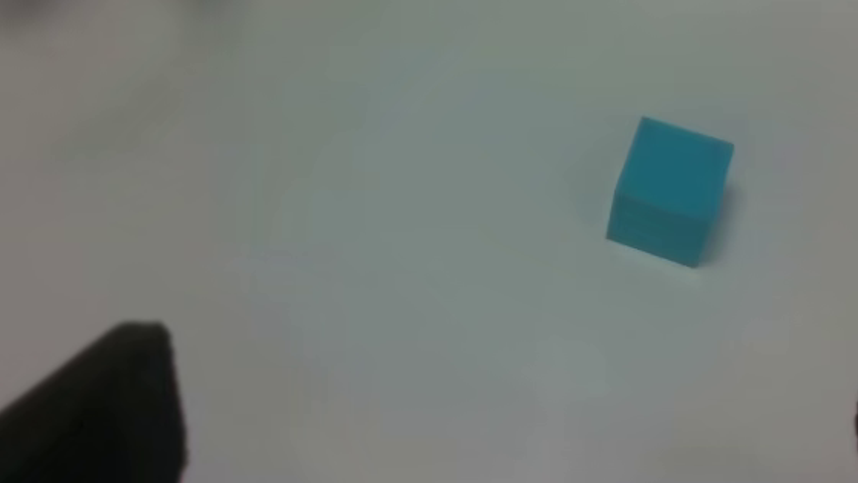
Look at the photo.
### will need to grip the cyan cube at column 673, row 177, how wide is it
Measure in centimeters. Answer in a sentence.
To grasp the cyan cube at column 673, row 177, the gripper must open about 4.3 centimeters.

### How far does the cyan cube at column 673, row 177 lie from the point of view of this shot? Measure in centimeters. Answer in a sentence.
As far as I can tell, the cyan cube at column 673, row 177 is 40.2 centimeters from the camera.

